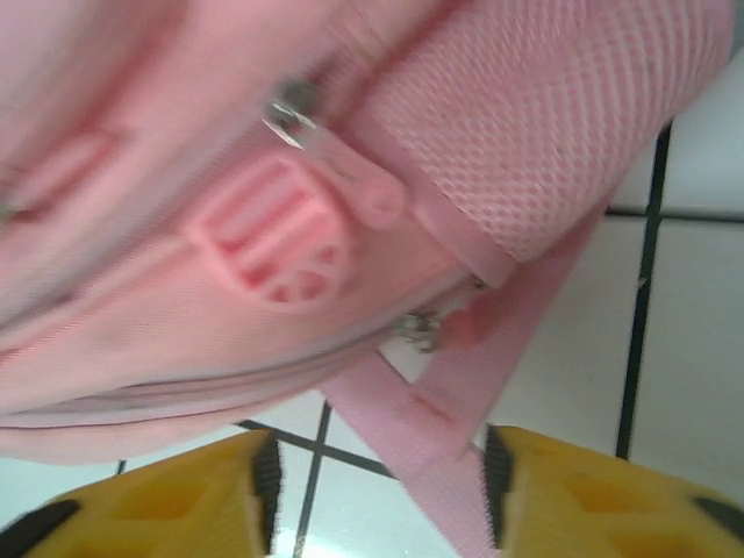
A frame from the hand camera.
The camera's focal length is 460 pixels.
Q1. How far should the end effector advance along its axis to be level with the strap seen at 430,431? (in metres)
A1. 0.050 m.

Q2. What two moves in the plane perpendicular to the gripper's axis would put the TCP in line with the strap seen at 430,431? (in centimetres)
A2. You'd move 1.8 cm to the right and 4.2 cm down.

